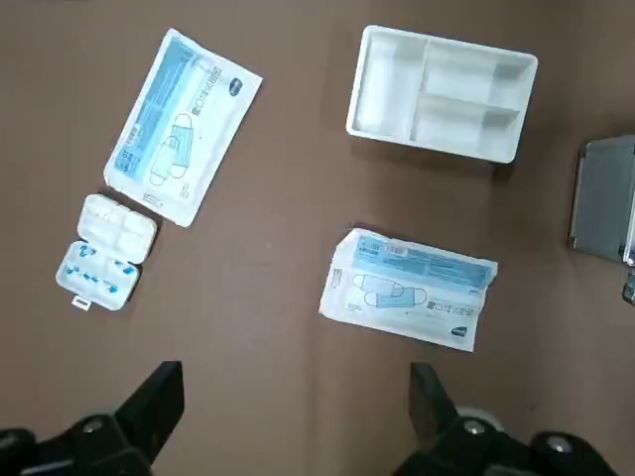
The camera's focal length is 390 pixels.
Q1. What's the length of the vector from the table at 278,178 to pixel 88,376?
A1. 44.9 centimetres

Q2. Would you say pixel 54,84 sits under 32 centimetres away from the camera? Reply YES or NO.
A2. NO

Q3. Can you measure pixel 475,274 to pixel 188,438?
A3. 53.5 centimetres

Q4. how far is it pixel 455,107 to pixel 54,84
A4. 58.4 centimetres

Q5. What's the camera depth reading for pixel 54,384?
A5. 62.7 centimetres

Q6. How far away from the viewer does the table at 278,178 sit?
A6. 56.9 centimetres

